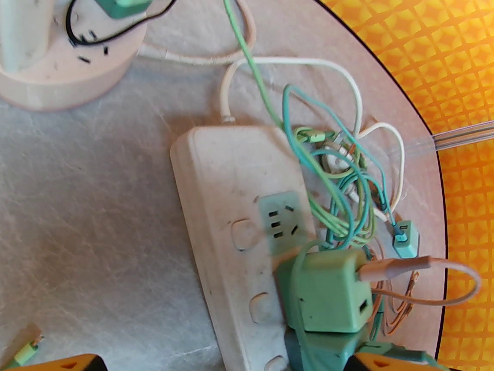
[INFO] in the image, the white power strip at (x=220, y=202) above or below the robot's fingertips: above
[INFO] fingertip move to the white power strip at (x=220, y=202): 10 mm right, 26 mm up and 74 mm forward
